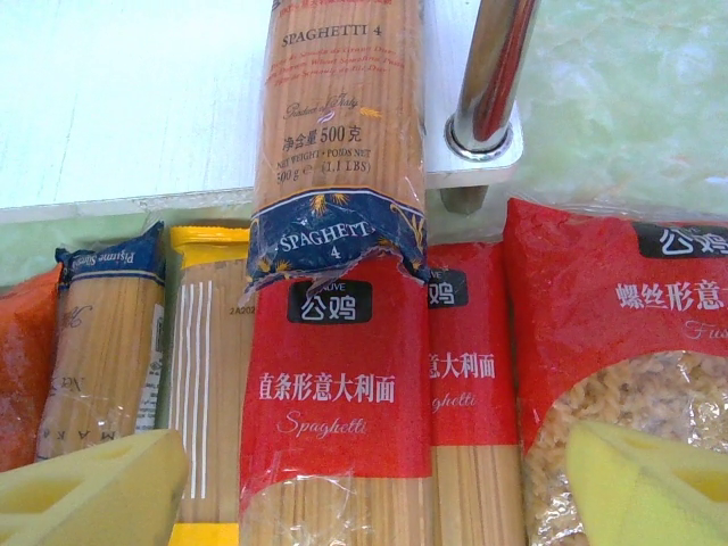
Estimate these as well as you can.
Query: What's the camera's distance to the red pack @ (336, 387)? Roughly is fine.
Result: 0.19 m
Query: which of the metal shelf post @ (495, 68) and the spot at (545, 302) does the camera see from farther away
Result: the spot at (545, 302)
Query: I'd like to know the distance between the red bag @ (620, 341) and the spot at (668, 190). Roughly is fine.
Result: 0.12 m
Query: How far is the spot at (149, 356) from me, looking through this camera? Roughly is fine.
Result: 0.23 m
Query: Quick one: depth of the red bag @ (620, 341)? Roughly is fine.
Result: 0.20 m
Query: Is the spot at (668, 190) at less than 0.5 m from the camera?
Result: yes
